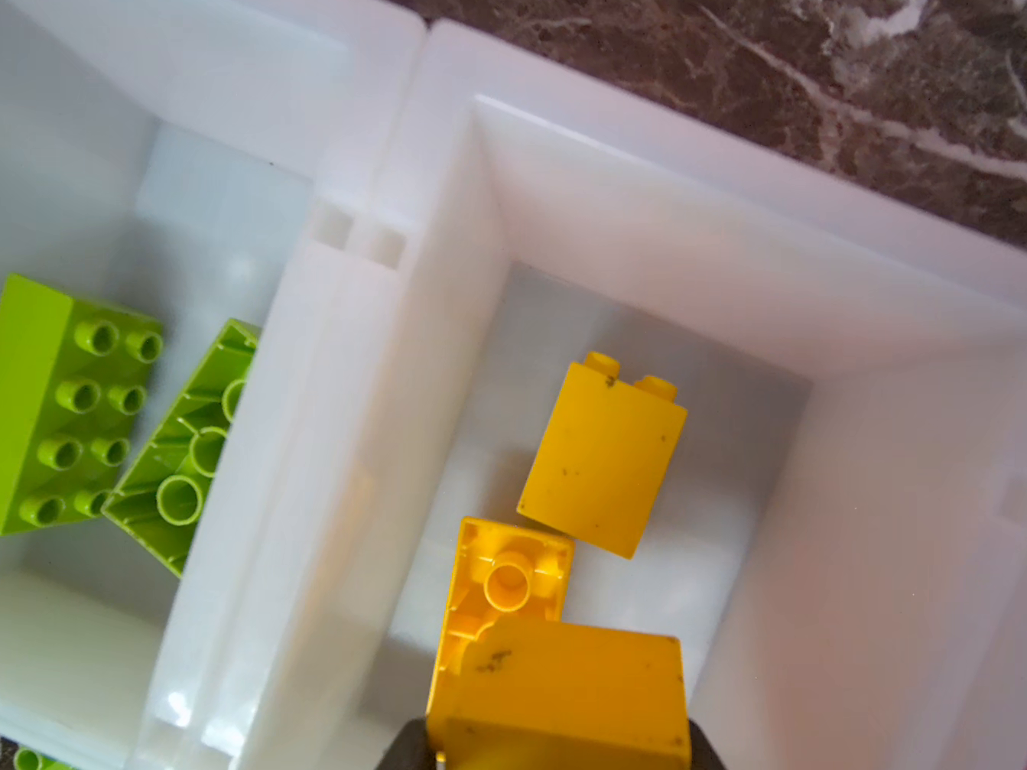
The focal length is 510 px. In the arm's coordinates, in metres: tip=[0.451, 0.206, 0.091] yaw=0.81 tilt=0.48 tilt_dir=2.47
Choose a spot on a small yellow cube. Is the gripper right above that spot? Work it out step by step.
Small yellow cube: pixel (567, 753)
Spot straight below the gripper: (538, 747)
Error right in the image ≈ 0.005 m
Error up in the image ≈ 0.008 m
Image right, in the arm's axes = (cos(yaw), sin(yaw)) = (cos(0.81), sin(0.81)) = (0.689, 0.724)
Image up, in the arm's axes = (-sin(yaw), cos(yaw)) = (-0.724, 0.689)
Move = error right * image right + error up * image up = 0.005 * (0.689, 0.724) + 0.008 * (-0.724, 0.689) = (-0.002, 0.009) m
Goal = tip + move = (0.451, 0.206) + (-0.002, 0.009) = (0.449, 0.215) m
Length of the move = sqrt((-0.002)^2 + 0.009^2) = 0.009 m
Lined up (within 0.02 m)? 0.009 < 0.02, so yes
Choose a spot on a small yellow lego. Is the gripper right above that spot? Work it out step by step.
Small yellow lego: pixel (613, 431)
Spot straight below the gripper: (538, 747)
Error right in the image ≈ 0.018 m
Error up in the image ≈ 0.055 m
Image right, in the arm's axes = (cos(yaw), sin(yaw)) = (cos(0.81), sin(0.81)) = (0.689, 0.724)
Image up, in the arm's axes = (-sin(yaw), cos(yaw)) = (-0.724, 0.689)
Move = error right * image right + error up * image up = 0.018 * (0.689, 0.724) + 0.055 * (-0.724, 0.689) = (-0.027, 0.051) m
Goal = tip + move = (0.451, 0.206) + (-0.027, 0.051) = (0.424, 0.257) m
Length of the move = sqrt((-0.027)^2 + 0.051^2) = 0.058 m
Lined up (within 0.02 m)? 0.058 >= 0.02, so no
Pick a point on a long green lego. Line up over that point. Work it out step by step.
Long green lego: pixel (57, 400)
Spot straight below the gripper: (538, 747)
Error right in the image ≈ -0.131 m
Error up in the image ≈ 0.065 m
Image right, in the arm's axes = (cos(yaw), sin(yaw)) = (cos(0.81), sin(0.81)) = (0.689, 0.724)
Image up, in the arm's axes = (-sin(yaw), cos(yaw)) = (-0.724, 0.689)
Move = error right * image right + error up * image up = -0.131 * (0.689, 0.724) + 0.065 * (-0.724, 0.689) = (-0.137, -0.050) m
Goal = tip + move = (0.451, 0.206) + (-0.137, -0.050) = (0.314, 0.156) m
Length of the move = sqrt((-0.137)^2 + (-0.050)^2) = 0.146 m
Lined up already (within 0.02 m)? 0.146 >= 0.02, so no
